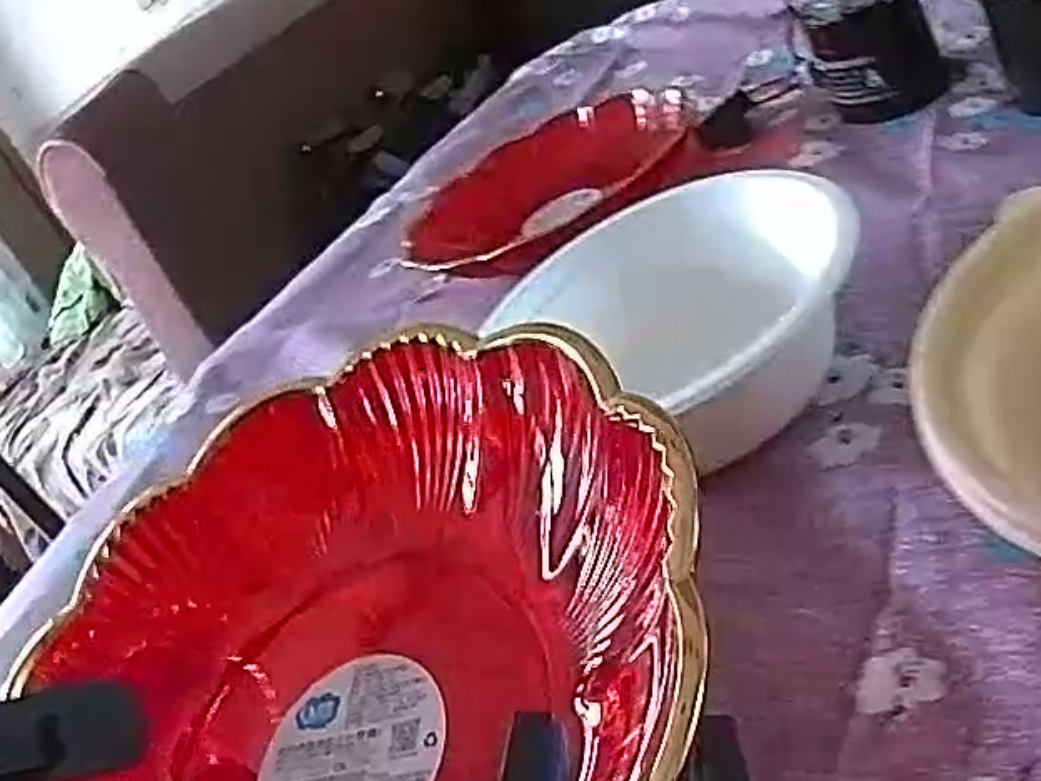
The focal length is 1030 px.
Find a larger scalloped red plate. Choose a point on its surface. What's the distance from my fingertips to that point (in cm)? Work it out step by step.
Where the fingertips would meet: at (610, 758), depth ≈ 12.9 cm
Larger scalloped red plate: at (514, 207), depth ≈ 53.6 cm
Forward = object depth - fingertip depth = 53.6 - 12.9 = 40.7 cm
Right of the fingertips ≈ -4.8 cm
Down from the fingertips ≈ -18.0 cm
Distance = √(forward² + right² + down²) = √(40.7² + (-4.8)² + (-18.0)²) = 44.8 cm
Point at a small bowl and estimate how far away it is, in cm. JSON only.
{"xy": [708, 291], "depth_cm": 34.6}
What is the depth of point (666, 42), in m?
0.670
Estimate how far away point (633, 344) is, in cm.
34.9
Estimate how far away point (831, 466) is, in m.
0.276
